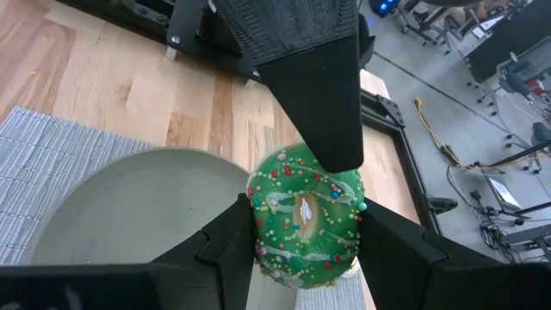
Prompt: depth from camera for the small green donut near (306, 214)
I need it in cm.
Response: 9.1

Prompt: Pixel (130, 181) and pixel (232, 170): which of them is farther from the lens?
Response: pixel (232, 170)

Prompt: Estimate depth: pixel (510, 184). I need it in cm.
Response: 307.7

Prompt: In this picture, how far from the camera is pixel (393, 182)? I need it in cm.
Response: 46.3

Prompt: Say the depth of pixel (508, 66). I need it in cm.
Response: 423.0

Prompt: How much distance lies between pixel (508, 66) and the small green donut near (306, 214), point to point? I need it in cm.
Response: 561.8

